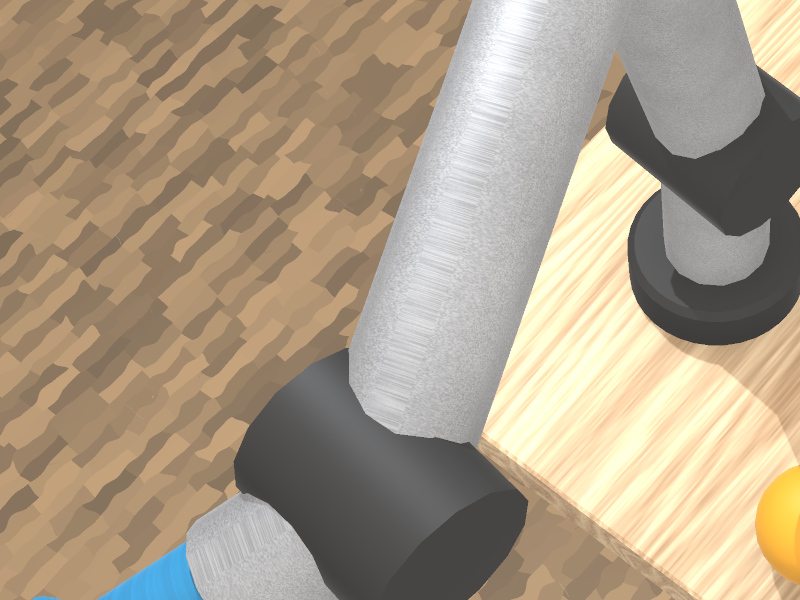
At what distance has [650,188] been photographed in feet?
3.490

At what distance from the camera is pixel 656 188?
1.063 m

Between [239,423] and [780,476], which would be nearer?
[780,476]

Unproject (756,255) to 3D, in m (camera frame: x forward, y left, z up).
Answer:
(0.974, -0.192, 0.024)

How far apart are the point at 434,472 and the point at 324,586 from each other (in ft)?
0.206

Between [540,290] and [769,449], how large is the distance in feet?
0.531

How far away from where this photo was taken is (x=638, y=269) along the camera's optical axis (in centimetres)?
99.9

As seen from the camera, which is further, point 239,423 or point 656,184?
point 239,423

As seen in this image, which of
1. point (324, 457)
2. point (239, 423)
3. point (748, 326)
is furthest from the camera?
point (239, 423)

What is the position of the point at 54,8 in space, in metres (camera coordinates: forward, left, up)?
(2.309, 0.442, 0.373)

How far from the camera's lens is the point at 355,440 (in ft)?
2.094

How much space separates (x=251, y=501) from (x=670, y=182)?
32.8cm

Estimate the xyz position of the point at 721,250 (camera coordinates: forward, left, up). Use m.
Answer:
(0.953, -0.170, 0.026)

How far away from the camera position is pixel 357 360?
65.4cm

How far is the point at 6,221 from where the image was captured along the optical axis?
2.153m

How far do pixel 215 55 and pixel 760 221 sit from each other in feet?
4.606

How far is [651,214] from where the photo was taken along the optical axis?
1014mm

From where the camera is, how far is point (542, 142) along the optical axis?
2.135 ft

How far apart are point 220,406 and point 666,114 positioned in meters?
1.207

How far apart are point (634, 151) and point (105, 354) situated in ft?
4.024

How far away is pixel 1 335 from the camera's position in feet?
6.804

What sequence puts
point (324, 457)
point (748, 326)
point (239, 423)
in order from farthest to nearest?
point (239, 423) > point (748, 326) > point (324, 457)
